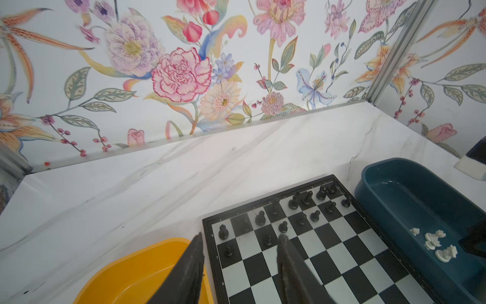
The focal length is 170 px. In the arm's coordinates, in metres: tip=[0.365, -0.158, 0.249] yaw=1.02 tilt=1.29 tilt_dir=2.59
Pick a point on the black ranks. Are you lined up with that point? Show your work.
Black ranks: pixel (293, 204)
Going straight down, the gripper lands: below the picture
Gap right in the picture ~ 0.115 m
Gap up in the picture ~ 0.147 m
Picture right, in the arm's axes = (cos(yaw), sin(yaw)) = (cos(1.02), sin(1.02)) = (0.523, 0.852)
Picture up, in the arm's axes = (-sin(yaw), cos(yaw)) = (-0.852, 0.523)
Move = gap right * picture right + gap up * picture up = 0.115 * (0.523, 0.852) + 0.147 * (-0.852, 0.523) = (-0.065, 0.175) m
Goal = tip + move = (0.365, -0.158) + (-0.065, 0.175) = (0.300, 0.017) m
Distance to move = sqrt((-0.065)**2 + 0.175**2) = 0.187 m
Lined up (within 0.02 m)? 0.187 >= 0.02, so no
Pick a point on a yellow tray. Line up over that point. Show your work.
Yellow tray: pixel (137, 268)
Going straight down, the gripper lands: below the picture
Gap right in the picture ~ -0.151 m
Gap up in the picture ~ 0.042 m
Picture right, in the arm's axes = (cos(yaw), sin(yaw)) = (cos(1.02), sin(1.02)) = (0.523, 0.852)
Picture up, in the arm's axes = (-sin(yaw), cos(yaw)) = (-0.852, 0.523)
Move = gap right * picture right + gap up * picture up = -0.151 * (0.523, 0.852) + 0.042 * (-0.852, 0.523) = (-0.115, -0.107) m
Goal = tip + move = (0.365, -0.158) + (-0.115, -0.107) = (0.250, -0.265) m
Distance to move = sqrt((-0.115)**2 + (-0.107)**2) = 0.157 m
Lined up before moving (within 0.02 m)? 0.157 >= 0.02, so no
